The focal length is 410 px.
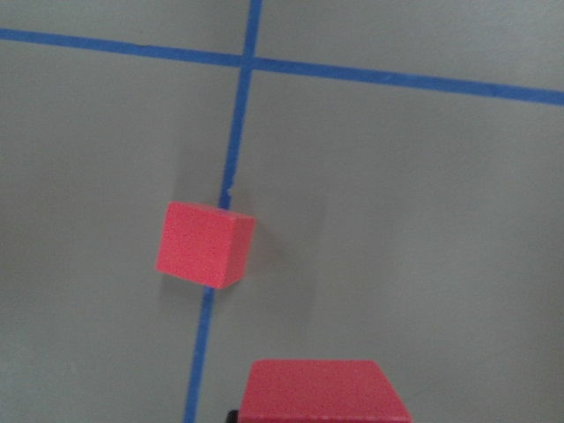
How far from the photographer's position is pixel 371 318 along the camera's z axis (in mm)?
304

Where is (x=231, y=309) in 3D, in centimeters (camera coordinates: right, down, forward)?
(-4.1, 8.0, 32.5)

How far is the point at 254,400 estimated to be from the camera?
13.3cm

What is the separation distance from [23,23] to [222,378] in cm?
36.0

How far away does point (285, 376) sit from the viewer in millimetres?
150

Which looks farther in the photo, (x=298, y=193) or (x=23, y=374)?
(x=23, y=374)

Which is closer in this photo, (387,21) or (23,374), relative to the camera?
(387,21)

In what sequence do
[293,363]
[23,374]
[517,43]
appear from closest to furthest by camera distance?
[293,363], [517,43], [23,374]

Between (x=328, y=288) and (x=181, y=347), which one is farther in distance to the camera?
(x=181, y=347)

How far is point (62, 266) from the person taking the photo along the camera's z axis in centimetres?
35.7

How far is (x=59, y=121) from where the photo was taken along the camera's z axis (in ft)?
1.177

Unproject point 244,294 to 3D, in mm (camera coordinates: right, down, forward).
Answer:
(-30, 67, 323)

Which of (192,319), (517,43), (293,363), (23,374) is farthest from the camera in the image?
(23,374)

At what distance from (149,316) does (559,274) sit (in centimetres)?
31.1

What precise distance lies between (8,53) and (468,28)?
0.393 m

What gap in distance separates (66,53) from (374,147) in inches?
11.02

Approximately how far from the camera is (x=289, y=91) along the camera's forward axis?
31.7cm

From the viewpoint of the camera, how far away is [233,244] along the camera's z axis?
286 mm

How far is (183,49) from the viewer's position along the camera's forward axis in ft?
1.100

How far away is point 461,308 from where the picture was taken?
0.958 ft

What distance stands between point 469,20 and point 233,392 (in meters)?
0.333

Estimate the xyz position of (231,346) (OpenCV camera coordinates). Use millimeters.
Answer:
(-41, 109, 325)

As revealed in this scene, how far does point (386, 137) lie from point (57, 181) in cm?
28.3
